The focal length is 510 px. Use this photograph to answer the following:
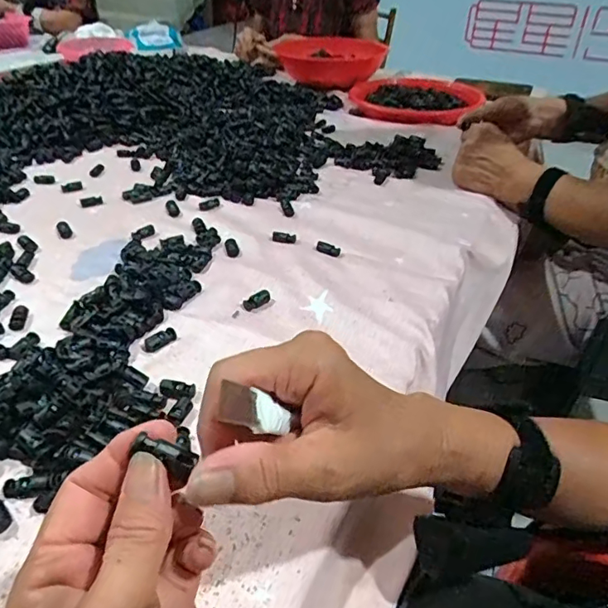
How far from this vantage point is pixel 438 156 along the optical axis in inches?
30.01

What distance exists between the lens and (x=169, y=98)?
0.88m

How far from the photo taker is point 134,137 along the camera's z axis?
806mm

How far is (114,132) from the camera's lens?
808 mm

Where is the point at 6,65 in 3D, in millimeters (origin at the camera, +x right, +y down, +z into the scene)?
(-704, -565, 1210)

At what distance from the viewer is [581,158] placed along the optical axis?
2.658ft

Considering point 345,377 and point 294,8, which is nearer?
point 345,377

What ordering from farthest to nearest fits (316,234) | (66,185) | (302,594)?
(66,185) → (316,234) → (302,594)

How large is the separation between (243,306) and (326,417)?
272mm

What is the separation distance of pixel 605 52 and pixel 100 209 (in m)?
1.96

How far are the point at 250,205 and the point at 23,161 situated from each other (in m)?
0.36

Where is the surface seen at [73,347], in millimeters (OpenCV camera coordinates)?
(-188, 35, 416)

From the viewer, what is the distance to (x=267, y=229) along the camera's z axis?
1.956 feet

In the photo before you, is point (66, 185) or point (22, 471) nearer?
point (22, 471)

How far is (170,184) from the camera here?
68.4 centimetres

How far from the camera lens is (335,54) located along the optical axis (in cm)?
103.6

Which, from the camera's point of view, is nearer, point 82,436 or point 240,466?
point 240,466

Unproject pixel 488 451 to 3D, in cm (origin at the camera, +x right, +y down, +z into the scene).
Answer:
(9.3, 7.4, 25.8)

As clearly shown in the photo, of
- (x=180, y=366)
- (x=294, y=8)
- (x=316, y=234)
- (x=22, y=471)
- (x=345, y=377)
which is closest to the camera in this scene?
(x=345, y=377)

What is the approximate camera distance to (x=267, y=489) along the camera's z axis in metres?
0.20

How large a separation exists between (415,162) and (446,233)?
0.19 m

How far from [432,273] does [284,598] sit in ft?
1.14

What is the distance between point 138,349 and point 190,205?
26.7 centimetres
